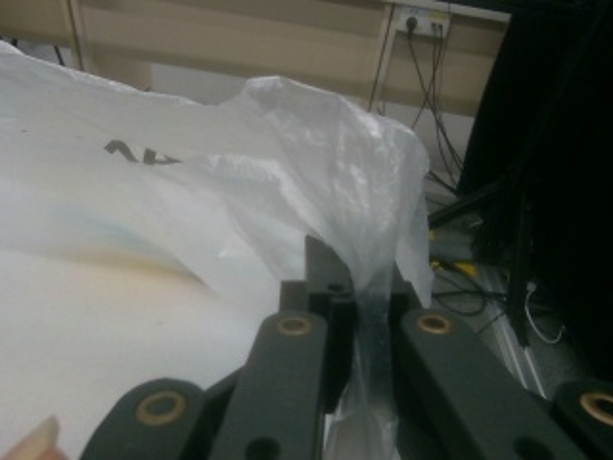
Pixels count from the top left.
Which lies at a shorter distance from the camera: the point at column 541, row 255 or the point at column 240, row 56? the point at column 541, row 255
Which lies at a shorter distance from the camera: the point at column 454, row 156 or the point at column 311, row 286? the point at column 311, row 286
Which lies at a shorter distance from the camera: the point at column 79, row 68 or the point at column 589, row 140? the point at column 589, row 140
Say the depth of the point at column 533, row 344. Answer in m. 1.18 meters
How much distance lies between the point at column 454, row 156 and the point at column 79, row 68, point to point in m? 1.58 meters
The point at column 311, row 286 to the point at column 240, row 56, how far in m? 1.74 meters
